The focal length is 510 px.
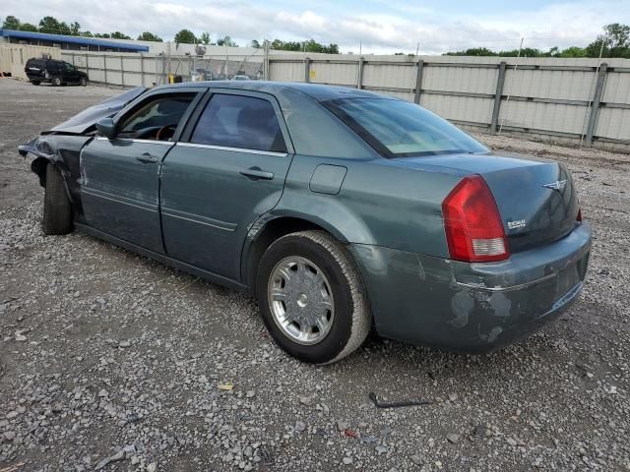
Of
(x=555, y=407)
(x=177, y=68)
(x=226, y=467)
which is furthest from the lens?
(x=177, y=68)

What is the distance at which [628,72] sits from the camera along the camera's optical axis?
13.6 metres

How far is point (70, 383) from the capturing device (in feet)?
8.80

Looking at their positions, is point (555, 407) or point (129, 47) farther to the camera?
point (129, 47)

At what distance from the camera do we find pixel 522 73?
606 inches

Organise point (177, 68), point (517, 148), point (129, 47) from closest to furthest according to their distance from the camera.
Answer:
point (517, 148) < point (177, 68) < point (129, 47)

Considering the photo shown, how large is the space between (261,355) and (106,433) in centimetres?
97

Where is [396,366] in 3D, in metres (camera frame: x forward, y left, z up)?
(2.96, -0.48, -0.76)

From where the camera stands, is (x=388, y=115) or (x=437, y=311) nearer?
(x=437, y=311)

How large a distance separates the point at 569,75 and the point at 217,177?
14465 mm

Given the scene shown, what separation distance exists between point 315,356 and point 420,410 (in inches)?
24.8

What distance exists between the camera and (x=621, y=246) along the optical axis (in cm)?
532

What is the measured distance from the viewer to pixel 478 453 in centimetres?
229

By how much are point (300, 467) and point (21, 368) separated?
1.71m

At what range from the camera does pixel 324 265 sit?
2.68 meters

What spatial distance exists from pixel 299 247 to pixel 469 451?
1.31 m

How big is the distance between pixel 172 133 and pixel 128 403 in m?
2.12

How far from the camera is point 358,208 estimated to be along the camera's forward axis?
257cm

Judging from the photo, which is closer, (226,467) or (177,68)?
(226,467)

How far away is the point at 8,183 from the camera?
7.27 m

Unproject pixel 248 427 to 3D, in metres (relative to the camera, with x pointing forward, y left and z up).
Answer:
(2.41, 0.32, -0.91)

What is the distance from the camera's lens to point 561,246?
266 cm

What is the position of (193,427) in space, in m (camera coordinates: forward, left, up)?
(2.40, 0.58, -0.91)
